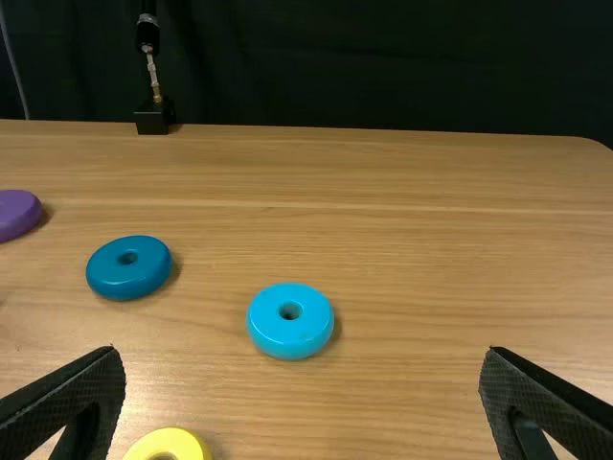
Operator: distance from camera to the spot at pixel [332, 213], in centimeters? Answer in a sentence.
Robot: The estimated depth of the spot at pixel [332, 213] from the camera is 40.6 cm.
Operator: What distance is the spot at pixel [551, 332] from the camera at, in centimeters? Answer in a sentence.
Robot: The distance from the camera to the spot at pixel [551, 332] is 28.2 cm.
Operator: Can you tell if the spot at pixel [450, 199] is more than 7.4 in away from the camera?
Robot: yes
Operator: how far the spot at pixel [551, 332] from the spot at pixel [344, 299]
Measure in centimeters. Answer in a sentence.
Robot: The straight-line distance between the spot at pixel [551, 332] and the spot at pixel [344, 299] is 16.0 cm.
